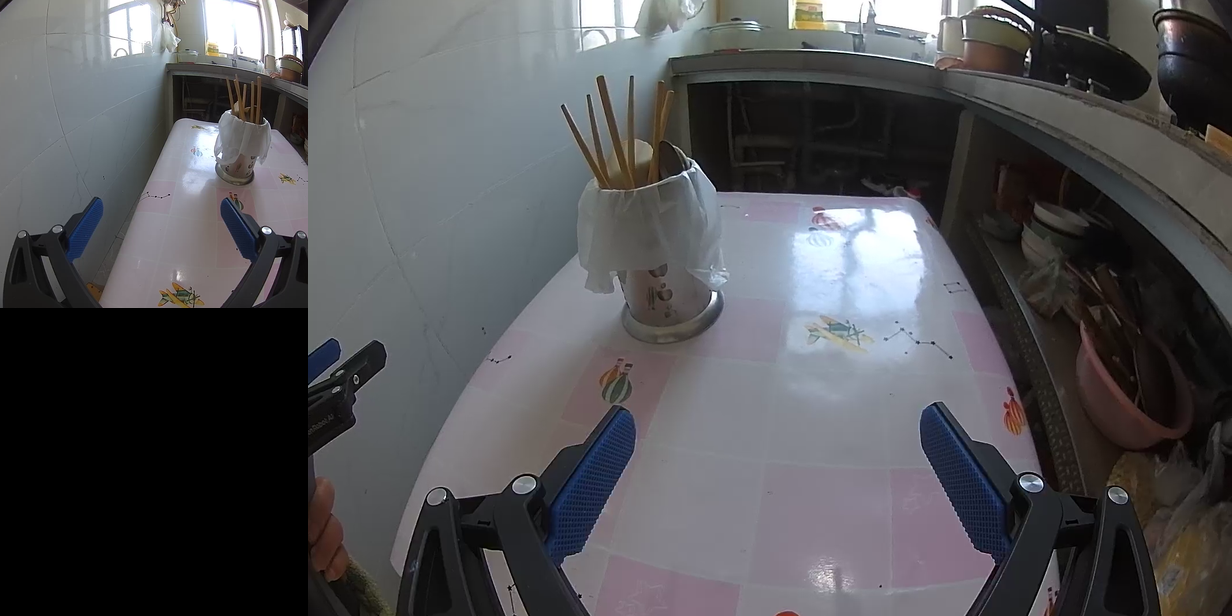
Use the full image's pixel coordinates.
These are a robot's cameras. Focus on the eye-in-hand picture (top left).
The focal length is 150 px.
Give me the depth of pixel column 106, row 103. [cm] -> 50.7
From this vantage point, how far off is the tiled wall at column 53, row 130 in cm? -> 31.2
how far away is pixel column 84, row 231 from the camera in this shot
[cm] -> 7.3
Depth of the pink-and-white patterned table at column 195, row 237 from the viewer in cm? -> 22.8
